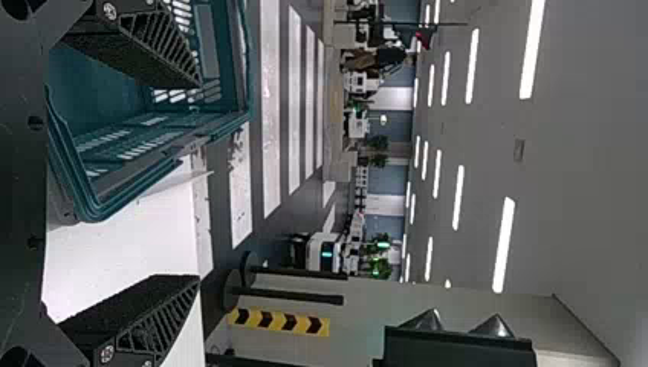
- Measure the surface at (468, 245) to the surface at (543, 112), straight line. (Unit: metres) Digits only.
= 2.8
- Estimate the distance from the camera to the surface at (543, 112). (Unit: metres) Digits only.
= 3.3
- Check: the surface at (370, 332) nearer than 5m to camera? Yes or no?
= yes
